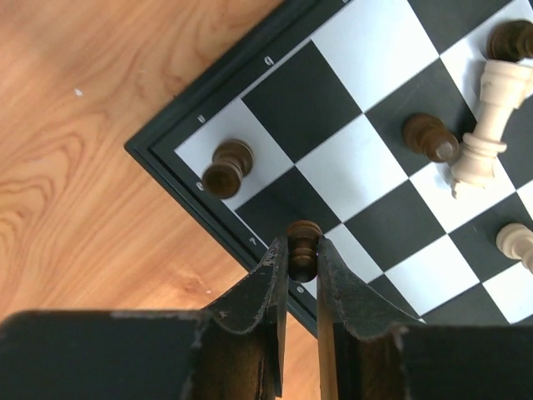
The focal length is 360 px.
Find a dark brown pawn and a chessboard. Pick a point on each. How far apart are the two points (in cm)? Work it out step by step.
Dark brown pawn: at (233, 157), depth ≈ 13.7 cm
Chessboard: at (343, 66), depth ≈ 13.9 cm
Offset across the image ≈ 5.5 cm
Depth offset = 13.9 - 13.7 = 0.2 cm
Distance = sqrt(offset across the image^2 + depth offset^2) = sqrt(5.5^2 + 0.2^2) = 5.5 cm
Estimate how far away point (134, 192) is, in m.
0.180
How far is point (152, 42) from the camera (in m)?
0.152
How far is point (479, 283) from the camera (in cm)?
18.2
